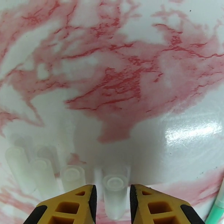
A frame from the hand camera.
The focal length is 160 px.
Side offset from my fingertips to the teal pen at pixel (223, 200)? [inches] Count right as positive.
+3.6
